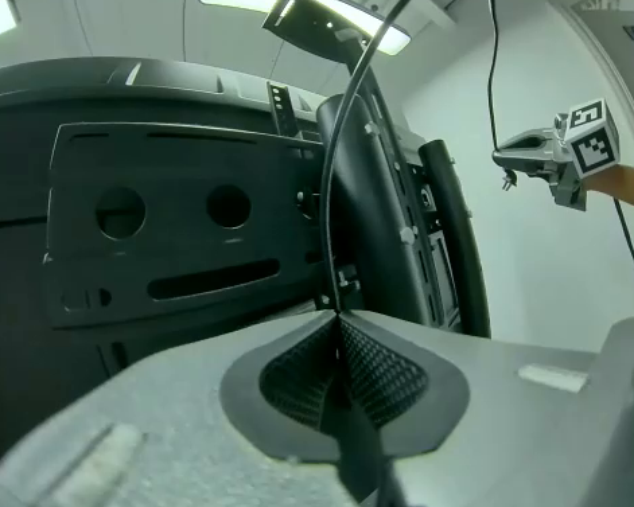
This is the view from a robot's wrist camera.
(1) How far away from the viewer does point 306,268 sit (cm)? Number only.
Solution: 15.6
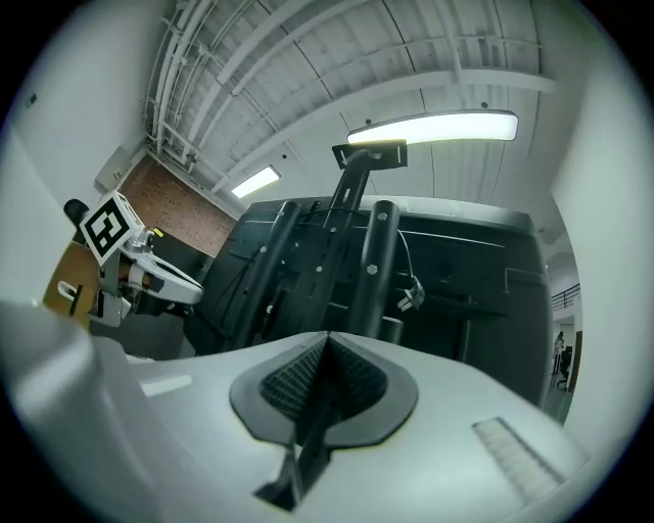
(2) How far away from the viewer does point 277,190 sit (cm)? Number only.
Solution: 242.7
